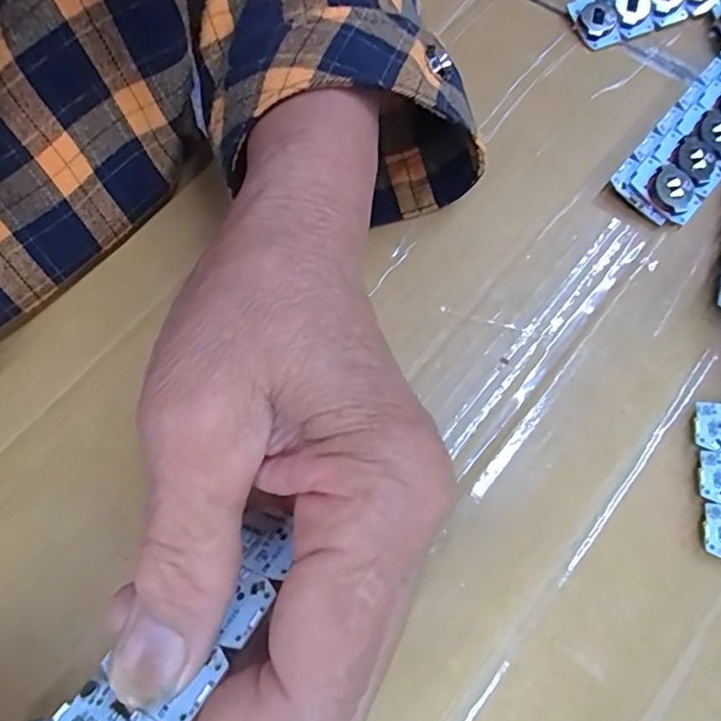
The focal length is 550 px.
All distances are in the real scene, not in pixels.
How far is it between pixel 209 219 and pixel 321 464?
0.565 feet

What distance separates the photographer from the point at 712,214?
23.7 cm

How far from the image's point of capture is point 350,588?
0.344 ft

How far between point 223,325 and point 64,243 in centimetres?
13.6

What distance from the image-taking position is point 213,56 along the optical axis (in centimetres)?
20.3

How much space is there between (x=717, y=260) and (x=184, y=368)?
222 mm

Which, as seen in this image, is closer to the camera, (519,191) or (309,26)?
(309,26)

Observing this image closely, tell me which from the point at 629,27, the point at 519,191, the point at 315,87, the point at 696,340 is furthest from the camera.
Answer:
the point at 629,27

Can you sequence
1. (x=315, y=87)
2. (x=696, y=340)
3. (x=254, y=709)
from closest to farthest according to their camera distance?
1. (x=254, y=709)
2. (x=315, y=87)
3. (x=696, y=340)

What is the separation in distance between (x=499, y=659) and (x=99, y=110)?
24.6 centimetres

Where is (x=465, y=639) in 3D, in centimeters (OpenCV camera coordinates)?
(3.4, 9.2, 18.4)

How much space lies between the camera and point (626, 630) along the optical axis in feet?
0.61

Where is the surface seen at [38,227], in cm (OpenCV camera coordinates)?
(-12.4, -5.1, 20.4)

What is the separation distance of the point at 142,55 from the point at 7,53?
0.04m

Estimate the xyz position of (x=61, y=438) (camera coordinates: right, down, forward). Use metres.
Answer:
(-0.116, 0.030, 0.206)

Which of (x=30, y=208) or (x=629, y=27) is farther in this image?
(x=629, y=27)

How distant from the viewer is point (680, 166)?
23.5 cm

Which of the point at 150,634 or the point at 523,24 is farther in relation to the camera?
the point at 523,24

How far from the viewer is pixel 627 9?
0.892 ft

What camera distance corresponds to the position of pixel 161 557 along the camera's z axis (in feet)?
0.37

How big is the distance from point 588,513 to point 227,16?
226mm

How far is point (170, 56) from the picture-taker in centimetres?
19.8

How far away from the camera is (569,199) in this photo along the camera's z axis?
0.796ft
